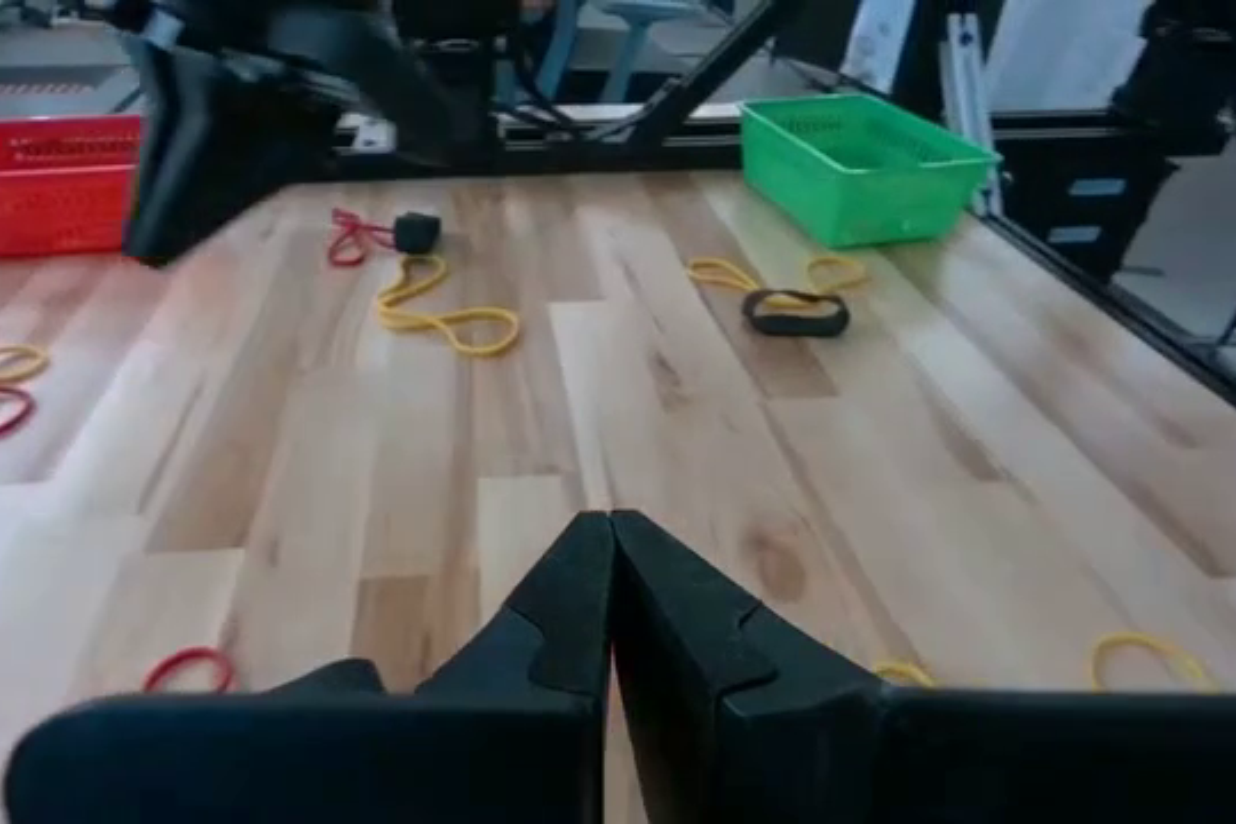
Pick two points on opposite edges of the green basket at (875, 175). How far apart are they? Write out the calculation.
Real size ≈ 16.0 cm
Opposite edges: (745, 171), (987, 171)
Size in pixels = 987 - 745 = 242 px
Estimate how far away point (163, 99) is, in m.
0.26
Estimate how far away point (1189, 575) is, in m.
0.27
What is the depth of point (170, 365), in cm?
37.4
